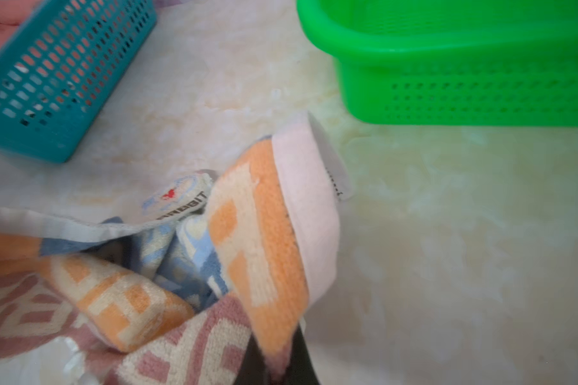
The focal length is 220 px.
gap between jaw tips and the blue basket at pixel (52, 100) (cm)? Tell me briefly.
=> Looks like 33.4 cm.
